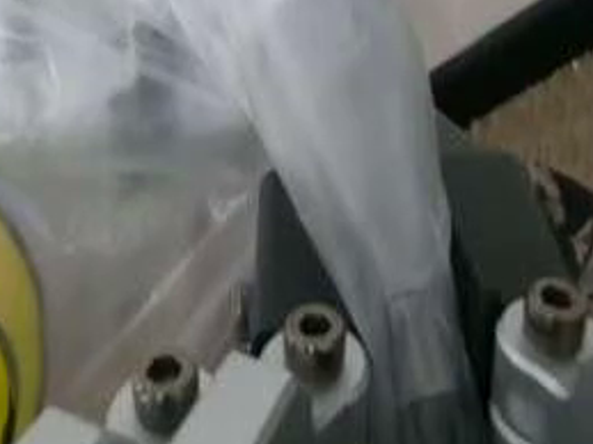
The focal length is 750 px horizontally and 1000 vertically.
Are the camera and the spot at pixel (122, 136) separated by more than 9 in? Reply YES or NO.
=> NO
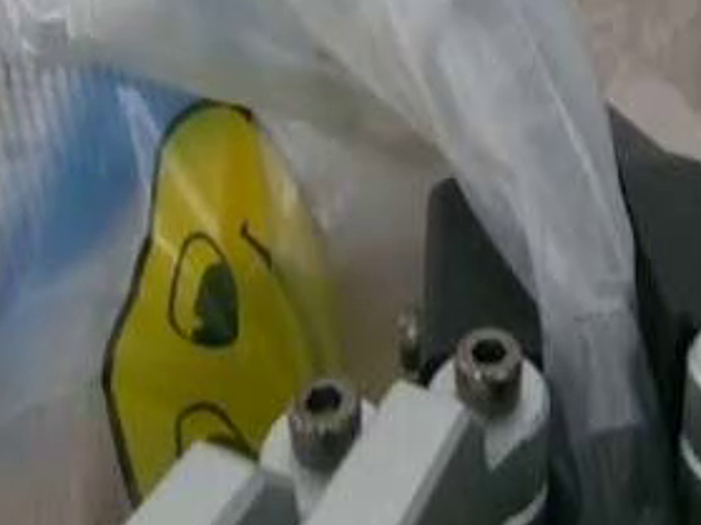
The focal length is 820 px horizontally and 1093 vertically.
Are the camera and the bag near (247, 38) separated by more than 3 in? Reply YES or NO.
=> YES
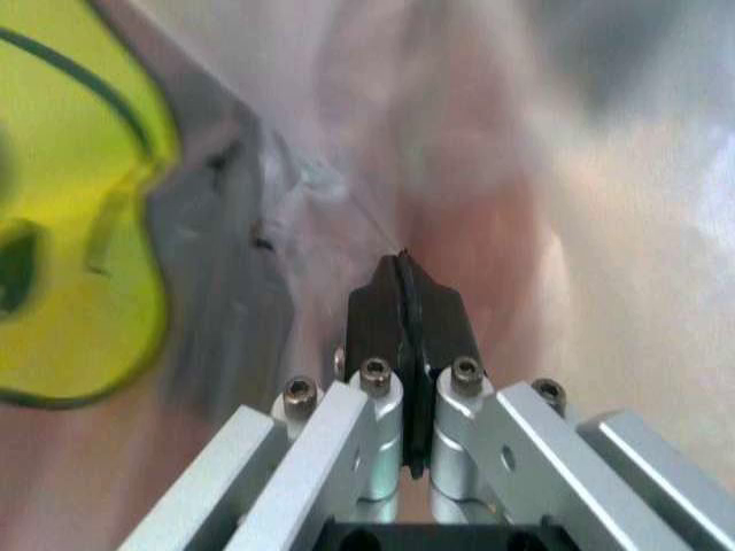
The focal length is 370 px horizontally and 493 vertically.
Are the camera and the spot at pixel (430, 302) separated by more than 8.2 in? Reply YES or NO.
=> NO
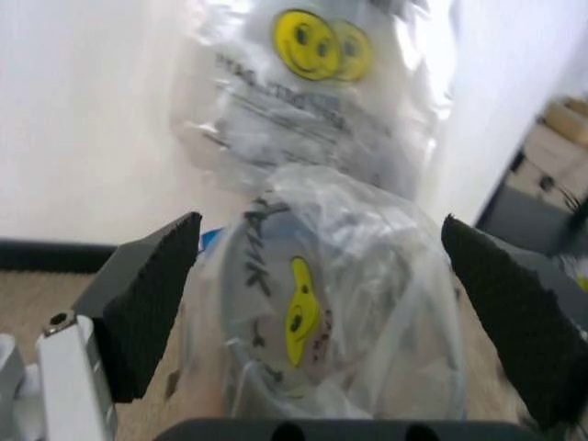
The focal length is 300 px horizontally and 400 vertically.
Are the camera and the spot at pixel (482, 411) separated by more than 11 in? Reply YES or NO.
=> YES
